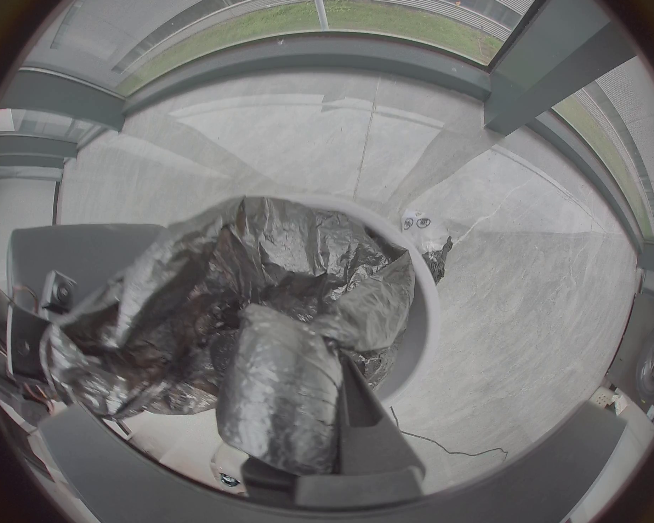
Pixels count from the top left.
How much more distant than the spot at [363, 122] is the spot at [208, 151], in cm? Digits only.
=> 6.4
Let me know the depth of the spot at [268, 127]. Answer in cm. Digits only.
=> 36.7
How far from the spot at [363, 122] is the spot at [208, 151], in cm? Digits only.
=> 40.9
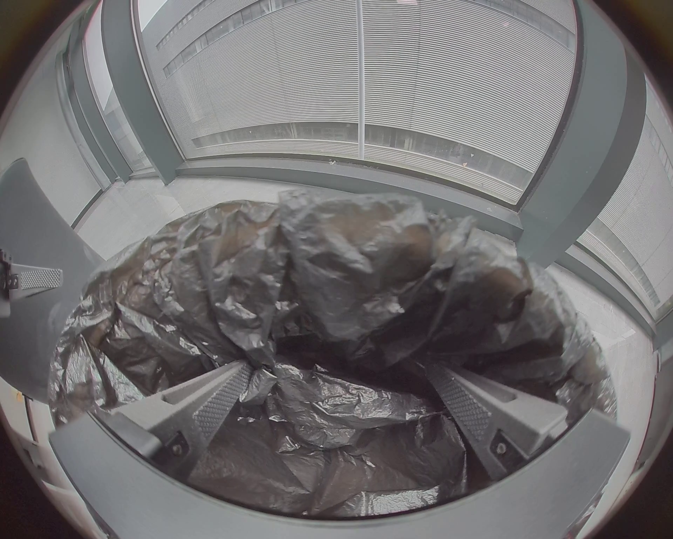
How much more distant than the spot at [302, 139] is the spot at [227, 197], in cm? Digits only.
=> 7.0
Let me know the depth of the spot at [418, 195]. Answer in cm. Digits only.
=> 40.4
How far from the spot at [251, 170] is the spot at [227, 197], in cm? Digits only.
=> 12.2
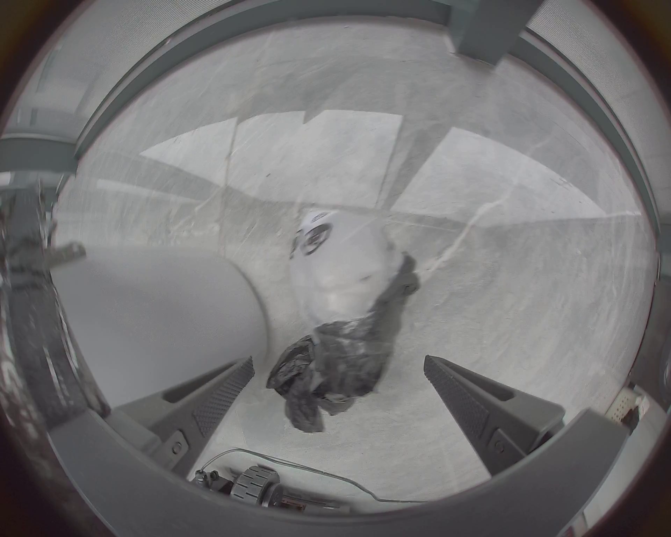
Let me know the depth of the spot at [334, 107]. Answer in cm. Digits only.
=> 15.3
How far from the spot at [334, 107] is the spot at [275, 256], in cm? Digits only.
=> 17.1
